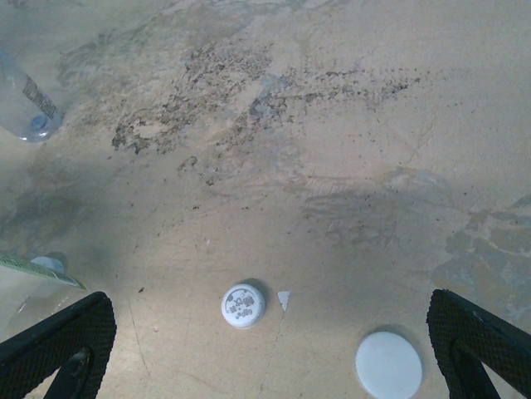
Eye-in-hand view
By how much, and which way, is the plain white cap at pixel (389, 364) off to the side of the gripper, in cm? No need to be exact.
8 cm right.
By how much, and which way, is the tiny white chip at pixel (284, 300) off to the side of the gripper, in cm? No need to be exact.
1 cm right.
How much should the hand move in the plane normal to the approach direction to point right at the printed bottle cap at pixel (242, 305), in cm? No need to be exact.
The alignment correction needed for the printed bottle cap at pixel (242, 305) in the tool frame is 2 cm left and 10 cm down.
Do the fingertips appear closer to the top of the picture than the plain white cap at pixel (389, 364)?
Yes.
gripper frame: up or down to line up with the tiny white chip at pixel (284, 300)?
In the gripper's frame, pointing straight at the tiny white chip at pixel (284, 300) requires the gripper to move down.
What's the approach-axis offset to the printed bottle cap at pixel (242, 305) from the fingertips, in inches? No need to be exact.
The printed bottle cap at pixel (242, 305) is 4 in ahead.
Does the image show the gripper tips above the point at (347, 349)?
Yes.
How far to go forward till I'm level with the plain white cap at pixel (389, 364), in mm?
Around 64 mm to go.
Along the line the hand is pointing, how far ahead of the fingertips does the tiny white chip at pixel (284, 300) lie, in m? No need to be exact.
0.10 m or so.
